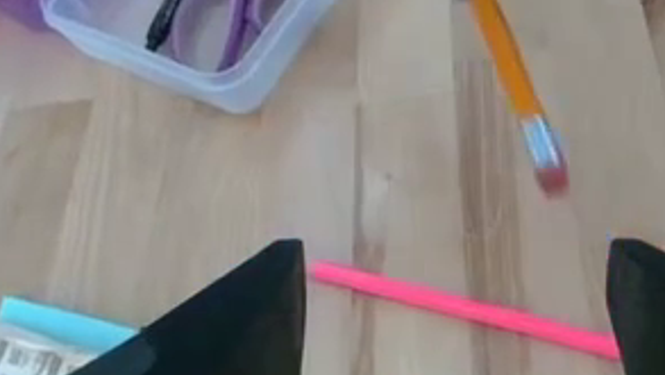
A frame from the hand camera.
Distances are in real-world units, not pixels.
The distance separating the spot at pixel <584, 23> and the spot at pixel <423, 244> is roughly 136 mm.
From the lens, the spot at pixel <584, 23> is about 343 mm away.
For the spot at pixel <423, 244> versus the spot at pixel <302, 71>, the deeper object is the spot at pixel <302, 71>.
